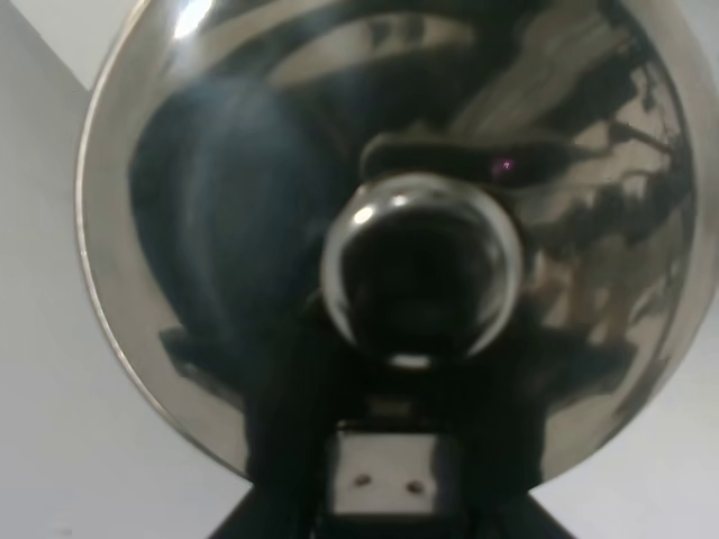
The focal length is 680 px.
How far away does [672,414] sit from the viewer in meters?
0.25

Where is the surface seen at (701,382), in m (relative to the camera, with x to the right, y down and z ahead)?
(0.114, 0.039, 0.229)

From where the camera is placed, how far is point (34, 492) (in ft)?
1.16

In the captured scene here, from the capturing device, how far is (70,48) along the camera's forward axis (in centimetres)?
31.1

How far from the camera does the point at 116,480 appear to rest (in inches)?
14.06

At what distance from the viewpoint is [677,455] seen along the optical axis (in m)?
0.26

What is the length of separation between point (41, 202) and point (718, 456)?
34.1 cm

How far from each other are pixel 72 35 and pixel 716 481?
1.049 ft

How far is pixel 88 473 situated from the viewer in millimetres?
357

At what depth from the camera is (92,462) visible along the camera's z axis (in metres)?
0.36

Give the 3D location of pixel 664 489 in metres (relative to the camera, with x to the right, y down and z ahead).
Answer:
(0.121, 0.089, 0.274)

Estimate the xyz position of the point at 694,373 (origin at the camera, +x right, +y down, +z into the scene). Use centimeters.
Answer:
(11.1, 3.5, 22.8)

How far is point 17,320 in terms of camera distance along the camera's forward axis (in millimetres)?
363

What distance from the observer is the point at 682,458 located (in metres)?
0.26
